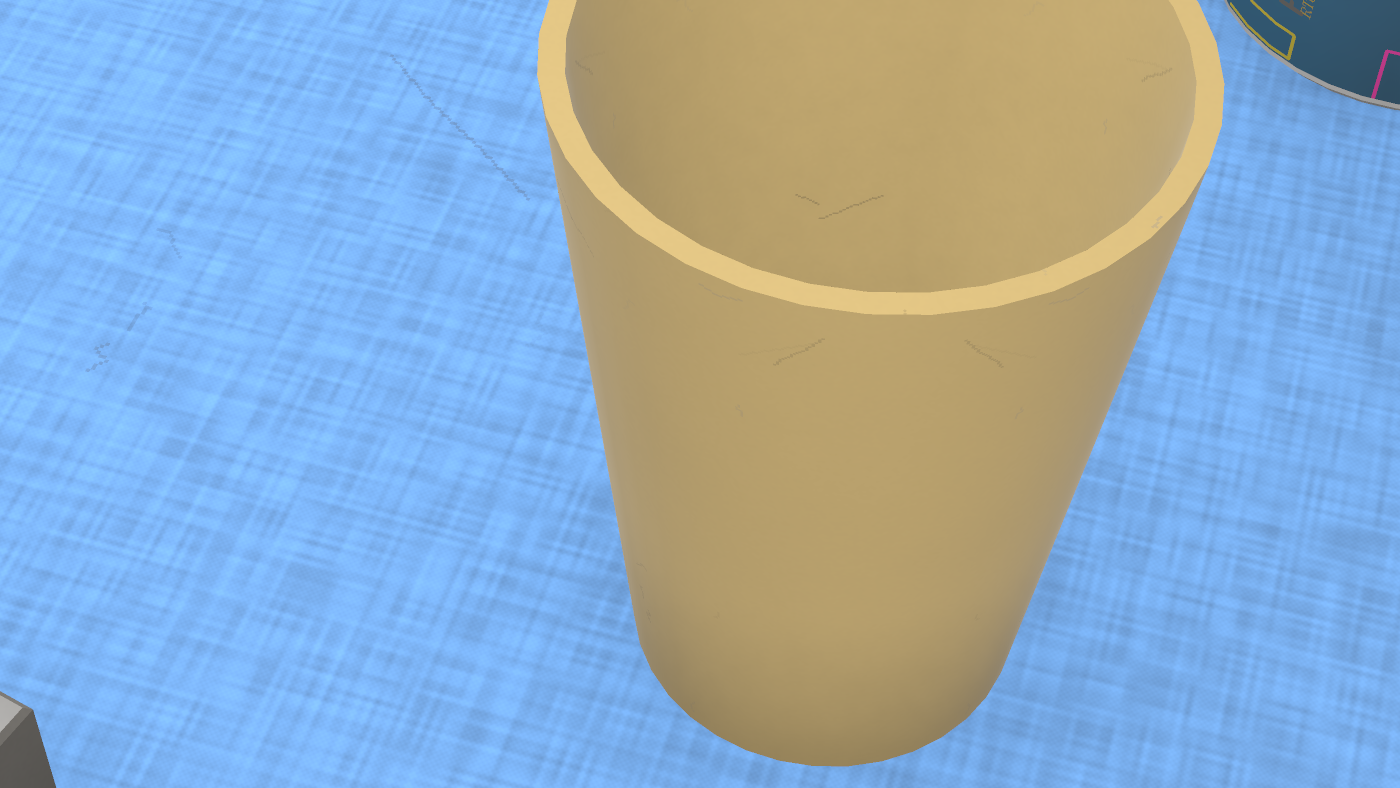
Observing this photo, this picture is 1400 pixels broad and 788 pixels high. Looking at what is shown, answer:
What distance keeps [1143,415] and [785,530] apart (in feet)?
0.343

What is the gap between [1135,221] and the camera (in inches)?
10.94

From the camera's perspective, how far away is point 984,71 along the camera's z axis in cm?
33.0

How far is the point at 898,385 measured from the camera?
279mm

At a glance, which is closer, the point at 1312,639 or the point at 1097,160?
the point at 1097,160

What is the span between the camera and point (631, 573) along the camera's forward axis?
0.348 m

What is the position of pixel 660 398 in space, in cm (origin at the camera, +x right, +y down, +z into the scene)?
(-0.4, 0.1, 29.8)

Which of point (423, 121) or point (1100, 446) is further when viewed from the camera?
point (423, 121)

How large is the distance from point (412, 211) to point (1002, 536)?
0.137m

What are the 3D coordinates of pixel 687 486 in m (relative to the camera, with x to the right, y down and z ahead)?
(-0.001, 0.011, 0.309)

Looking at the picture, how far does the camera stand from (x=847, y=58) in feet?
1.097

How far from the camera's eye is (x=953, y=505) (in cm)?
30.2

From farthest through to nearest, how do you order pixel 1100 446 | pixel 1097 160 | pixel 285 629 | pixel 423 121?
pixel 423 121 > pixel 1100 446 > pixel 285 629 > pixel 1097 160

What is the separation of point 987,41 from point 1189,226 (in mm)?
102

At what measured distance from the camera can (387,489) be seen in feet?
1.252

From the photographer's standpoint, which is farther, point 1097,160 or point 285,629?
point 285,629

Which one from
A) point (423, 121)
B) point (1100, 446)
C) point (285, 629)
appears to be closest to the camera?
point (285, 629)

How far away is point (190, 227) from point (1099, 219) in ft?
0.507

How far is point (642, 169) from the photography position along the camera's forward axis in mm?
328

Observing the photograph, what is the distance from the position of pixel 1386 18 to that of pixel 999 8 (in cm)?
11.9

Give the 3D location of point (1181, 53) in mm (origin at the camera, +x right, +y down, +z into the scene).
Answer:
(53, -38, 298)

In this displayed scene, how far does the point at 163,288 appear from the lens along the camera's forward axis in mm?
405

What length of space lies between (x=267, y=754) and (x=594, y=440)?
2.67 inches
